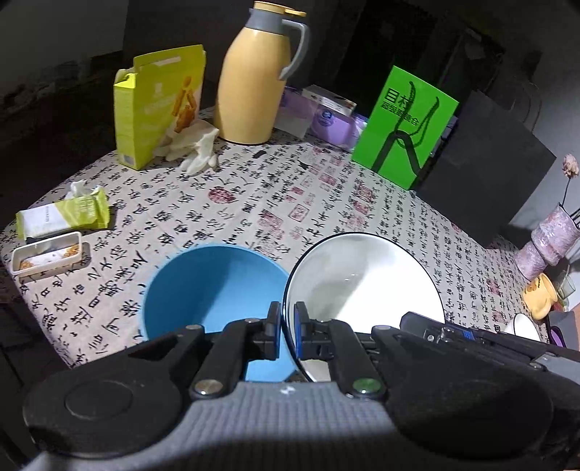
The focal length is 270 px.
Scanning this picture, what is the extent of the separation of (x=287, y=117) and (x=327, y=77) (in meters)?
3.65

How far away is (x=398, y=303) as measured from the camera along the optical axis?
19.0 cm

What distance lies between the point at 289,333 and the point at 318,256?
2.37 inches

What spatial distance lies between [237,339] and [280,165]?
503 millimetres

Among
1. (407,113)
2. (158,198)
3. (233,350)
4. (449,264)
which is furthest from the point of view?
(407,113)

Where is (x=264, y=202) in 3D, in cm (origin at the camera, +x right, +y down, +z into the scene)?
(-4.0, -6.5, 44.8)

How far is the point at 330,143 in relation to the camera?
2.294ft

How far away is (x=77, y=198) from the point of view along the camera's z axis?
296 mm

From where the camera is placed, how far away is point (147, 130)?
1.290 ft

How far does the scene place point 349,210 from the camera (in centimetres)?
51.2

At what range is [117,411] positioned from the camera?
4.3cm

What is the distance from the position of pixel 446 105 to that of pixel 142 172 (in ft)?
2.16

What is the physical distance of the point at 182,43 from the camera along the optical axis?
7.380 feet

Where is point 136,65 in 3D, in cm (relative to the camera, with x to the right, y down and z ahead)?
(-22.2, -25.7, 28.7)

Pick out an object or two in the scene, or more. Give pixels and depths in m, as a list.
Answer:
- white plate (366,279): 0.200 m
- wrapper (62,217): 0.274 m
- blue bowl (207,286): 0.291 m

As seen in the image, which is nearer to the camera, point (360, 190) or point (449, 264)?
point (449, 264)

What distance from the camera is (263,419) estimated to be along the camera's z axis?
4.9 centimetres
